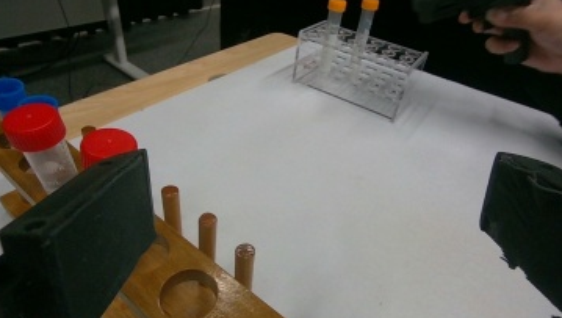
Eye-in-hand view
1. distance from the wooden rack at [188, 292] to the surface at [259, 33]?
Around 1572 mm
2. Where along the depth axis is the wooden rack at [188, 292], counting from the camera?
Around 145 mm
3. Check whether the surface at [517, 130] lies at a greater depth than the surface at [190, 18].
No
